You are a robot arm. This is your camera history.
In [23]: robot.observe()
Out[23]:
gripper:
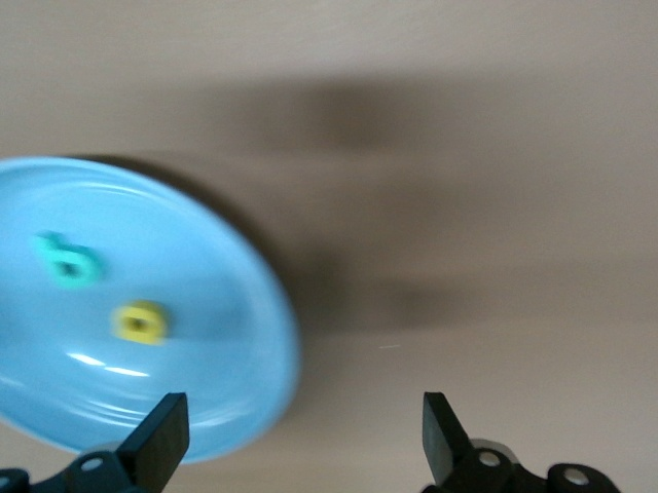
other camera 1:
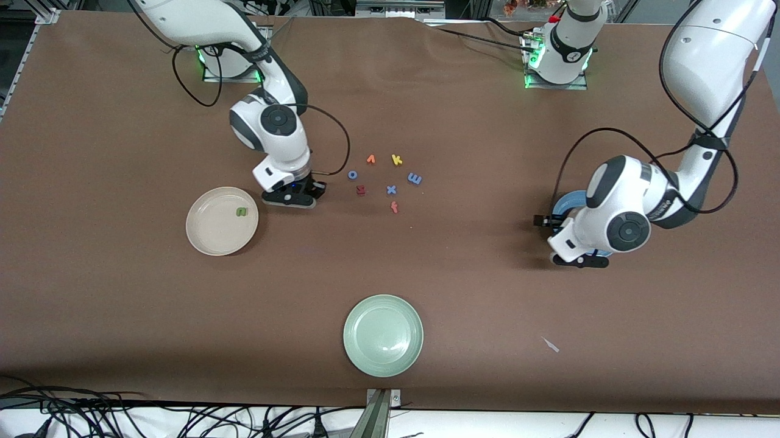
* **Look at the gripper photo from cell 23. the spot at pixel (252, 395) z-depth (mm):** 237
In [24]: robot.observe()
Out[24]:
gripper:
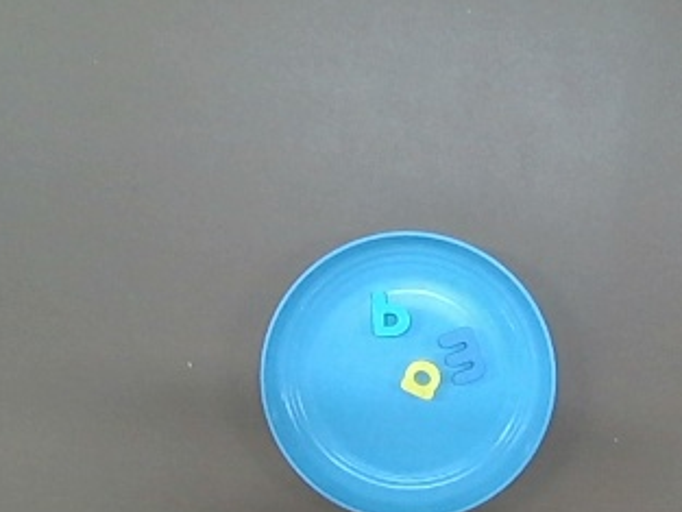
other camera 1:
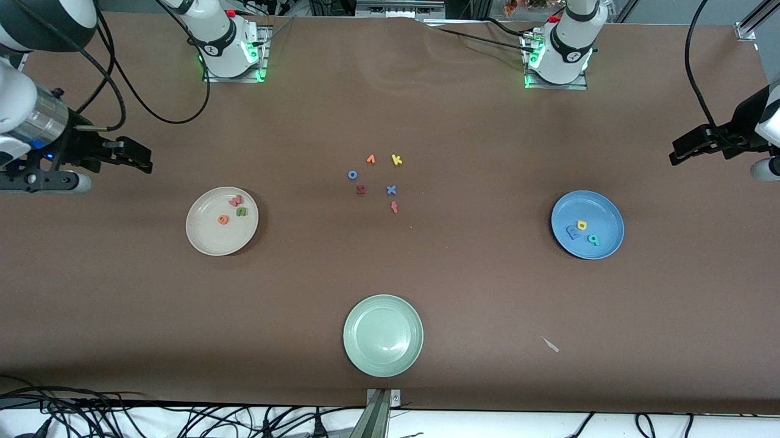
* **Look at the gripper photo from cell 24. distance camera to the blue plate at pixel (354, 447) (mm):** 577
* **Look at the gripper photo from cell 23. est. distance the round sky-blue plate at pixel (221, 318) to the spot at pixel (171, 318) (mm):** 30
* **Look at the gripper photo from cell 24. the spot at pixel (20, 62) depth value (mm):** 603
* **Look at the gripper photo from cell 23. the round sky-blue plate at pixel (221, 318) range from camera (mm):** 220
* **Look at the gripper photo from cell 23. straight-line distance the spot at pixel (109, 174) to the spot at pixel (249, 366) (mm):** 126
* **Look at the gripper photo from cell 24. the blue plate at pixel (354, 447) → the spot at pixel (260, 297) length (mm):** 122
